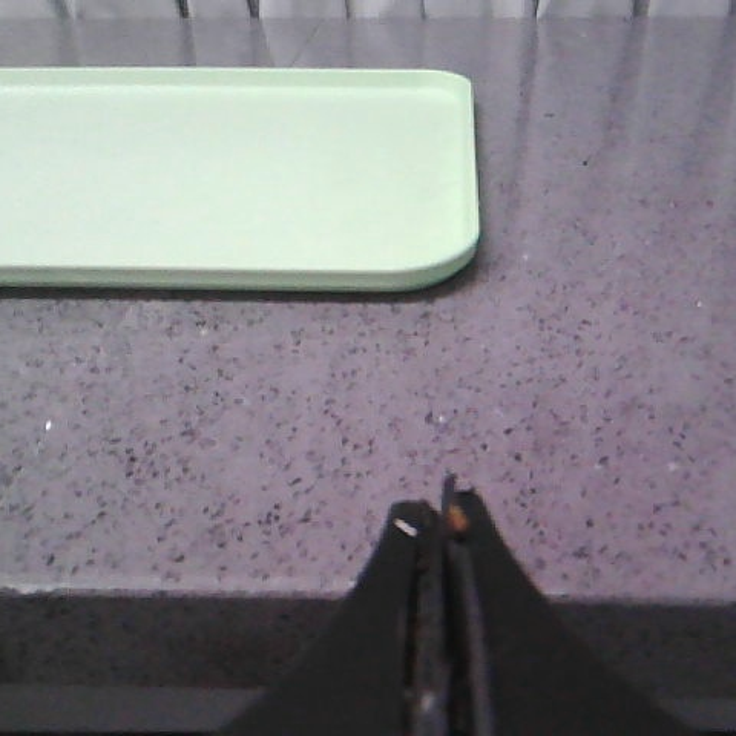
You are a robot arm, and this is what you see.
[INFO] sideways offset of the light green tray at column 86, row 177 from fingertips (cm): left 17
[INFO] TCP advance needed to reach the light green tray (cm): 27
